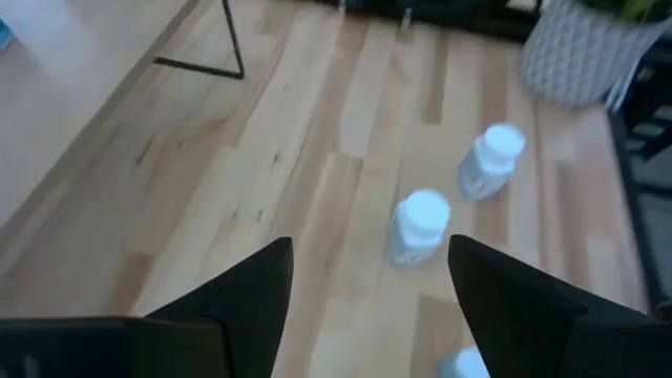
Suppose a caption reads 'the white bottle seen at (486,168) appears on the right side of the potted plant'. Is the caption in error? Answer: Yes.
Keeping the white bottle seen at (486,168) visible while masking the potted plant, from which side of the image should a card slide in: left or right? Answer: Right.
